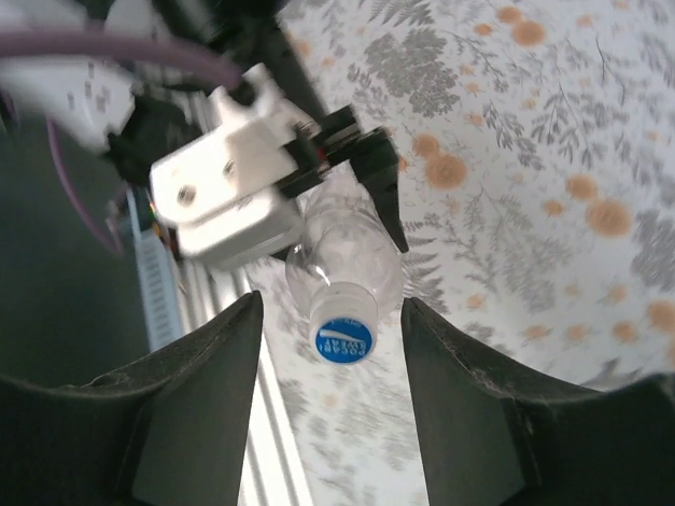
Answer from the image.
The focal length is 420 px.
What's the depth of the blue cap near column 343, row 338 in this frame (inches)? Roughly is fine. ~7 in.
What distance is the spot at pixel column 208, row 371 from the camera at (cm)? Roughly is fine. ~9 cm.
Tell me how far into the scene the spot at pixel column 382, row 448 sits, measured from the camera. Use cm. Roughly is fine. ~40 cm.
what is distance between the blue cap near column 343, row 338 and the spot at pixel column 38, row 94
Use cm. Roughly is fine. ~35 cm.
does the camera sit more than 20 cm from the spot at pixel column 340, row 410 Yes.
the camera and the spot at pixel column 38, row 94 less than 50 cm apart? Yes.
